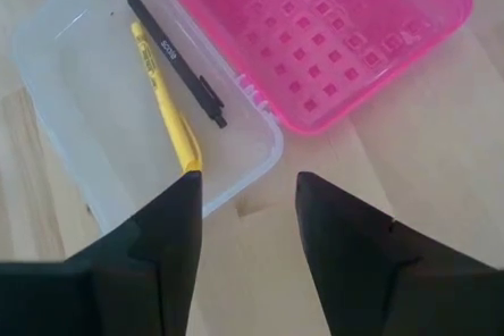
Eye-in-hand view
Compared with the jaws, is the black pen located at (178, 57) on the left or the right?

left

Measure the sideways offset of the yellow pen located at (167, 98) from the jaws. Roughly is fine.

left by 5 centimetres

Vertically, in the tool's frame, how far is it from the tool tip's line to the black pen located at (178, 57)? Roughly is fine.

up by 1 centimetre

Would the hand remain short of the black pen located at (178, 57) following a 14 centimetres forward move along its axis? (Y/N)

Y

Looking down the gripper's axis, how far ahead of the tips is the yellow pen located at (167, 98)? Roughly is fine.

16 centimetres

